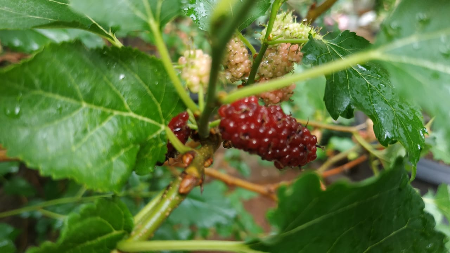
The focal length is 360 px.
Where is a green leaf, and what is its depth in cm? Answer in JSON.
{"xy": [352, 217], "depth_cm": 9.2}
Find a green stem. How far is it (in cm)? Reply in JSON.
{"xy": [300, 76], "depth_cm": 7.7}
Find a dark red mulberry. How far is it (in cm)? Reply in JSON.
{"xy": [267, 133], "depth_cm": 9.8}
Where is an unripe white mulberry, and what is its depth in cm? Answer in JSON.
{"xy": [236, 60], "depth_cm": 12.1}
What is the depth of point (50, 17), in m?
0.108
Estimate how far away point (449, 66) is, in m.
0.080
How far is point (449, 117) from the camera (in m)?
0.076
